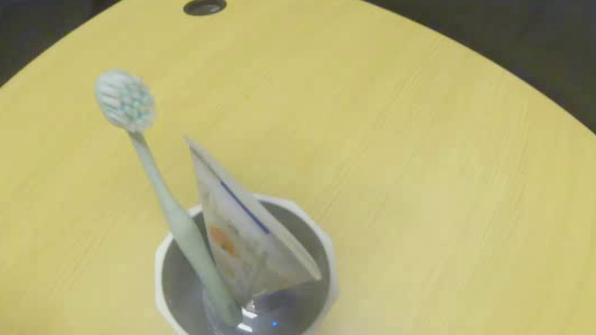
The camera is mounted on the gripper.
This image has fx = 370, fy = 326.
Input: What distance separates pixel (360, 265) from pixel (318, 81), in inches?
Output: about 7.7in
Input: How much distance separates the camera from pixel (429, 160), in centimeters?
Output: about 29.4cm
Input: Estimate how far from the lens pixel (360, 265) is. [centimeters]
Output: about 24.1cm
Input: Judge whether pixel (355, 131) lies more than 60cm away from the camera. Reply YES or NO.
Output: NO
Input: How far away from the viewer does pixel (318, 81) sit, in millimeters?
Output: about 335mm
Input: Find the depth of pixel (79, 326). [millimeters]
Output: about 198mm
